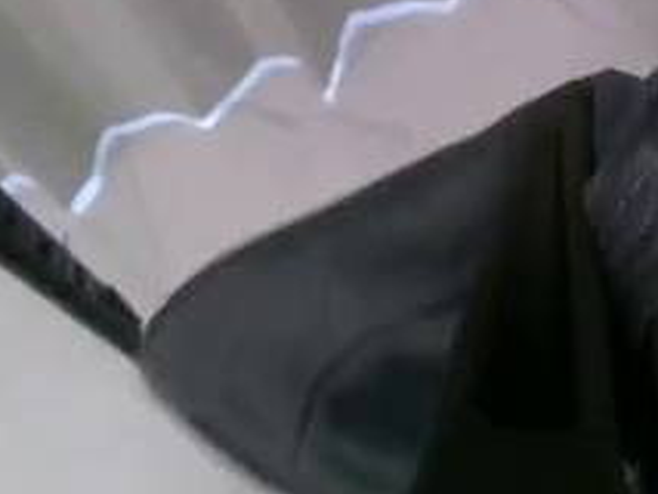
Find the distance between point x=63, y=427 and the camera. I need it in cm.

~140.9 cm

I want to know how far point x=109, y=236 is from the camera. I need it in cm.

~152.8 cm

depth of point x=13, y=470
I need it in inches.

~55.1 in

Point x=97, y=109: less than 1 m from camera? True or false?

false

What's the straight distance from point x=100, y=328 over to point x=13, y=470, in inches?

~24.5 in

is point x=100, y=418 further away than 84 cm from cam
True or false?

true

